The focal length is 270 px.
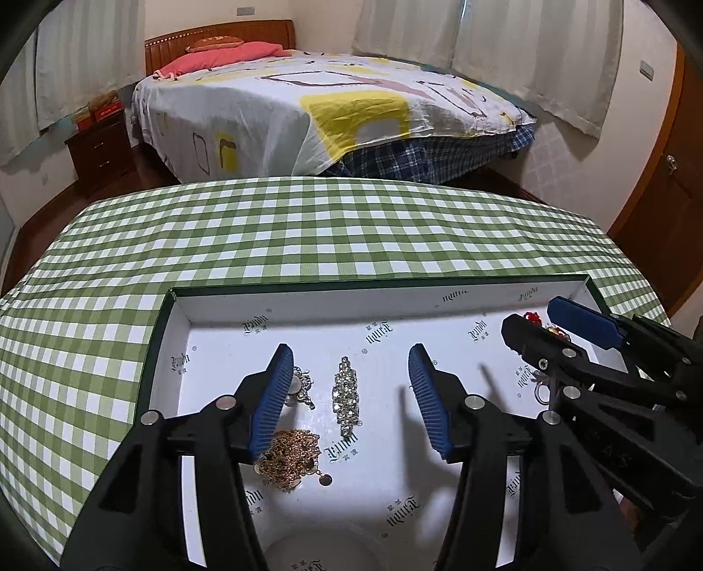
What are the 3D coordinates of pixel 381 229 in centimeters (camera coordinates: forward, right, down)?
(25.7, 2.9, -5.1)

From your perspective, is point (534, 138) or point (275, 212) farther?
point (534, 138)

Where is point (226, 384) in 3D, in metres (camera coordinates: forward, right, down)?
(0.134, -0.071, 0.057)

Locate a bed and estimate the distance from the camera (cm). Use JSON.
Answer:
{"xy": [317, 106], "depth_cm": 29.4}

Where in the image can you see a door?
(659, 176)

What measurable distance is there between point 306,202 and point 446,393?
25.1 centimetres

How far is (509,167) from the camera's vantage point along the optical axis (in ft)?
4.281

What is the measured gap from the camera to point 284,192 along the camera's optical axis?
0.965 feet

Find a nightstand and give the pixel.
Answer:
(101, 149)

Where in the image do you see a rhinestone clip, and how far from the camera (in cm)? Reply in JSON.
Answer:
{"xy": [346, 395], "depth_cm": 13.9}

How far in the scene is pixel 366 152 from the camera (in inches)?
15.41

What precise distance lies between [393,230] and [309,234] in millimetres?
81

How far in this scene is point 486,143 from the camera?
0.749m

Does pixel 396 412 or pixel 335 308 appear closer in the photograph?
pixel 396 412

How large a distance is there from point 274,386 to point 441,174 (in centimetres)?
68.5

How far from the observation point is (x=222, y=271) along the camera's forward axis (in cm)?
19.5

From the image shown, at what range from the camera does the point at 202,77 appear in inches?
27.25

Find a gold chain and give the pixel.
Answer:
[288,457]

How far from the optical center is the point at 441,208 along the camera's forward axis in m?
0.301

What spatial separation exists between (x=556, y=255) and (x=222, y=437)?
35.7 cm

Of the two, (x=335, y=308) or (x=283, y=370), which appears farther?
(x=335, y=308)

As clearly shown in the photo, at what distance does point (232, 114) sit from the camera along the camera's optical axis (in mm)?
377
